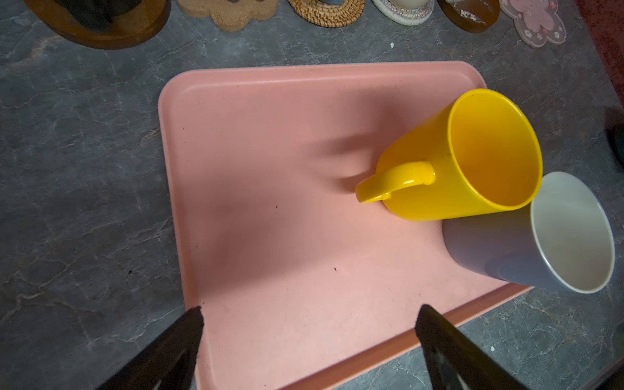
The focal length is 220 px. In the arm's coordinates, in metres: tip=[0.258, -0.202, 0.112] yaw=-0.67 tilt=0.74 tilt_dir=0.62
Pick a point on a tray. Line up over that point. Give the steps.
Tray: pixel (310, 275)
Spot straight below the gripper: (279, 285)
Error right in the image: about 0.028 m
Error up in the image: about 0.007 m
Image right, in the arm's axes = (cos(yaw), sin(yaw)) = (cos(-0.67), sin(-0.67)) = (0.784, -0.621)
Image up, in the arm's axes = (-sin(yaw), cos(yaw)) = (0.621, 0.784)
Move = error right * image right + error up * image up = 0.028 * (0.784, -0.621) + 0.007 * (0.621, 0.784) = (0.026, -0.012) m
Goal = tip + move = (0.258, -0.202) + (0.026, -0.012) = (0.284, -0.214) m
Length of the move = sqrt(0.026^2 + (-0.012)^2) = 0.029 m
Already lined up (within 0.02 m)? 0.029 >= 0.02, so no
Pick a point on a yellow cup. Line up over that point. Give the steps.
Yellow cup: pixel (434, 174)
Spot straight below the gripper: (279, 285)
Error right in the image: about 0.093 m
Error up in the image: about 0.074 m
Image right, in the arm's axes = (cos(yaw), sin(yaw)) = (cos(-0.67), sin(-0.67)) = (0.784, -0.621)
Image up, in the arm's axes = (-sin(yaw), cos(yaw)) = (0.621, 0.784)
Move = error right * image right + error up * image up = 0.093 * (0.784, -0.621) + 0.074 * (0.621, 0.784) = (0.119, 0.000) m
Goal = tip + move = (0.258, -0.202) + (0.119, 0.000) = (0.377, -0.202) m
Length of the move = sqrt(0.119^2 + 0.000^2) = 0.119 m
Already lined up (within 0.02 m)? 0.119 >= 0.02, so no
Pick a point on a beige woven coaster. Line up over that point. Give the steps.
Beige woven coaster: pixel (321, 14)
Spot straight below the gripper: (279, 285)
Error right in the image: about 0.041 m
Error up in the image: about 0.276 m
Image right, in the arm's axes = (cos(yaw), sin(yaw)) = (cos(-0.67), sin(-0.67)) = (0.784, -0.621)
Image up, in the arm's axes = (-sin(yaw), cos(yaw)) = (0.621, 0.784)
Move = error right * image right + error up * image up = 0.041 * (0.784, -0.621) + 0.276 * (0.621, 0.784) = (0.204, 0.191) m
Goal = tip + move = (0.258, -0.202) + (0.204, 0.191) = (0.462, -0.011) m
Length of the move = sqrt(0.204^2 + 0.191^2) = 0.279 m
Already lined up (within 0.02 m)? 0.279 >= 0.02, so no
